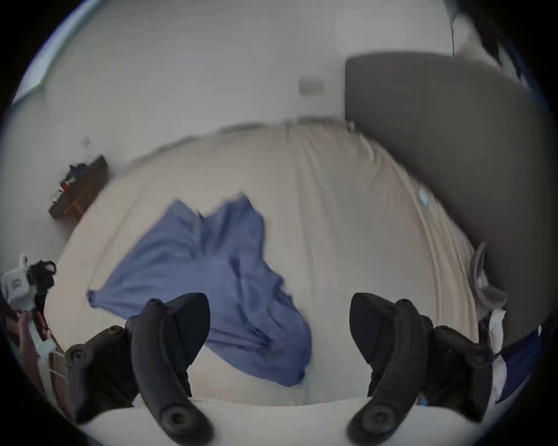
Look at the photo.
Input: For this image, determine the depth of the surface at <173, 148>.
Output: 1.037 metres
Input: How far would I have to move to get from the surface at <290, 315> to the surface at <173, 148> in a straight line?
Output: 1.368 metres
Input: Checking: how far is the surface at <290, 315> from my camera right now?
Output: 0.258 metres
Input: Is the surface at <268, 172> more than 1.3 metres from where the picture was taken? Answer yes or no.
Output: no
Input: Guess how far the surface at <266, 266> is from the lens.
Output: 0.334 metres
